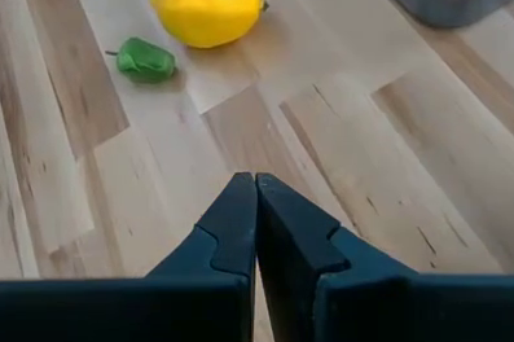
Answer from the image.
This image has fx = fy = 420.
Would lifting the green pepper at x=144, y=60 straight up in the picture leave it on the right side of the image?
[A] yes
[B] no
B
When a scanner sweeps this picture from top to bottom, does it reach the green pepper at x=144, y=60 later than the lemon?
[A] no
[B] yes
B
